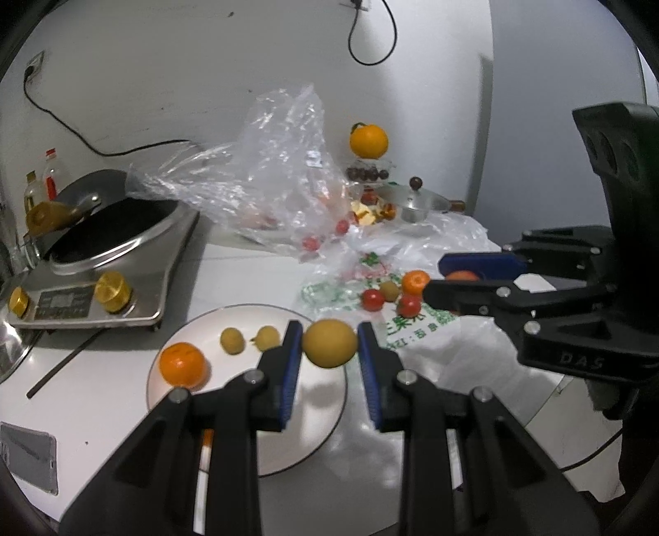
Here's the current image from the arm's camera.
Suppose a caption reads 'the induction cooker appears on the right side of the round yellow-brown fruit at [328, 341]'. Is the caption correct?
Answer:
no
Measured horizontally, which is nearer the left border of the photo: the large orange at [181, 363] or the round yellow-brown fruit at [328, 341]?
Answer:
the large orange
Suppose you skip the induction cooker except when it is farther from the camera than the round yellow-brown fruit at [328, 341]. Do you skip the induction cooker?
Answer:
no
Suppose the induction cooker and the round yellow-brown fruit at [328, 341] were shifted, keeping their distances from the camera, so it looked straight through both. Which would be at the back, the round yellow-brown fruit at [328, 341] or the induction cooker?
Answer:
the induction cooker
Is it true that the induction cooker is anywhere but the right half of the image?
Answer:
yes
